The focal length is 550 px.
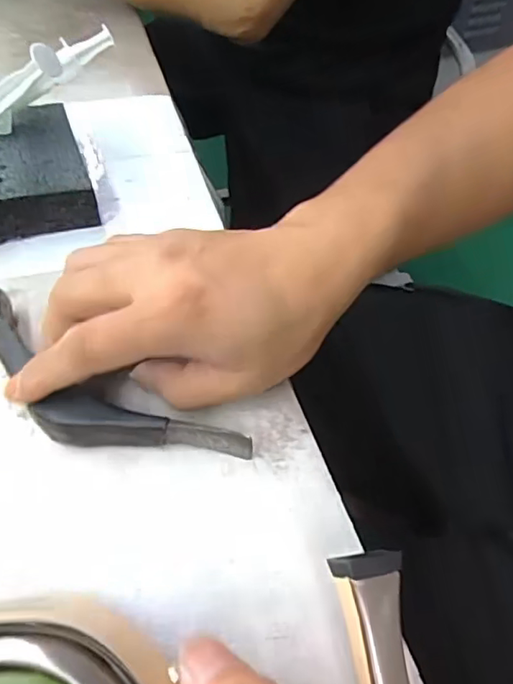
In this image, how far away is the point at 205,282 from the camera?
0.24 m

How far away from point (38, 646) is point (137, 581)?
0.302ft

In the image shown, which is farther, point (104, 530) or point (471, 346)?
point (471, 346)

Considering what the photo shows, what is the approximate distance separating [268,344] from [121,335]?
0.214ft

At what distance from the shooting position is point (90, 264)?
26.4 centimetres

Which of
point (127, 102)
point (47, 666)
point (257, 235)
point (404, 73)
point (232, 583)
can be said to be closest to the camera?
point (47, 666)

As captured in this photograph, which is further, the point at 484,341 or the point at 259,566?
the point at 484,341

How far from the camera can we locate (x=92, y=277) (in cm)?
25.6

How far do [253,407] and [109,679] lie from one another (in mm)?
150

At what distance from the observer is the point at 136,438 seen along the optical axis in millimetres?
265

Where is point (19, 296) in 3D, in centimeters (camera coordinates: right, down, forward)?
(-14.0, -2.7, 32.5)

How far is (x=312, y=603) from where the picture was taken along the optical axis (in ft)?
0.79

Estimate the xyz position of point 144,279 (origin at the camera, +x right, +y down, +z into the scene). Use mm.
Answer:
(-50, -28, 245)

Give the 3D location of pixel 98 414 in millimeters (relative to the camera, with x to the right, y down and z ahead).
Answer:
(-75, 34, 260)

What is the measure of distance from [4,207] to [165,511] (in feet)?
0.67

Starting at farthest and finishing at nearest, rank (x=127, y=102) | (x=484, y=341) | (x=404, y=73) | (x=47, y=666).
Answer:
(x=404, y=73) > (x=484, y=341) > (x=127, y=102) > (x=47, y=666)

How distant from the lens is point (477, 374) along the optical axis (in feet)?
1.64

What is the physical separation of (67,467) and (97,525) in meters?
0.03

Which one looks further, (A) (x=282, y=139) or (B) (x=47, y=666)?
(A) (x=282, y=139)

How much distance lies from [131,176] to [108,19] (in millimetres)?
232

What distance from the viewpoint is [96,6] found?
513mm

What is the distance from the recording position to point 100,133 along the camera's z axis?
40.6cm

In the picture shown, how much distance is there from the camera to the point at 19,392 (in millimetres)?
254
